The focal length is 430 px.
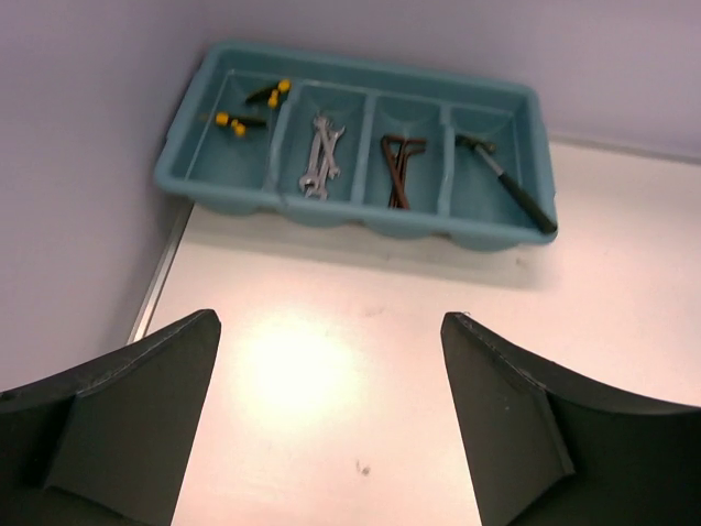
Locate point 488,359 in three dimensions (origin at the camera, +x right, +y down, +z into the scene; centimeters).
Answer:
(3.3, 2.3, 10.4)

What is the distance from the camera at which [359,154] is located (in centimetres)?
59.8

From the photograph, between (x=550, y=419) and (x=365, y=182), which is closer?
(x=550, y=419)

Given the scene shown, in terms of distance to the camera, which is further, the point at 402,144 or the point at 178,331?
the point at 402,144

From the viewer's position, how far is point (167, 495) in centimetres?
10.8

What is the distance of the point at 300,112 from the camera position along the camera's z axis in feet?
2.18

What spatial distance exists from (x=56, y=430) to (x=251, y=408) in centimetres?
44.8

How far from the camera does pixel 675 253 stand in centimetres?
63.4

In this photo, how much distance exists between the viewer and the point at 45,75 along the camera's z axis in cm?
36.8

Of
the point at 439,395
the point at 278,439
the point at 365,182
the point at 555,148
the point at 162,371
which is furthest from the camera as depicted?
the point at 555,148

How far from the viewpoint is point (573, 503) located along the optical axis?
0.226 ft

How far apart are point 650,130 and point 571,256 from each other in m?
0.30

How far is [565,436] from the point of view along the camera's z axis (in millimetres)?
68

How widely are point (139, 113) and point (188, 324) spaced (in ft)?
1.62

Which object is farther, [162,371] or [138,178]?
[138,178]

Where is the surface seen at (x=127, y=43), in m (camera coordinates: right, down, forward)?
(-0.251, -0.247, 0.479)

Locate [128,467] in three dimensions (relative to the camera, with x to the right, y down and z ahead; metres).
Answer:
(-0.047, 0.043, 0.089)

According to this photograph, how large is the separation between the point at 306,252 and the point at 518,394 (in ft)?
1.70

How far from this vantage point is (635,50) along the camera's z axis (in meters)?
0.62

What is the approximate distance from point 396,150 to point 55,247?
474mm

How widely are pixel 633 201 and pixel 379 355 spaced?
0.49 metres

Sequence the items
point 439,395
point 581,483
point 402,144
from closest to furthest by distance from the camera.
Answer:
point 581,483
point 439,395
point 402,144

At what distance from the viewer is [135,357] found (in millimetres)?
97
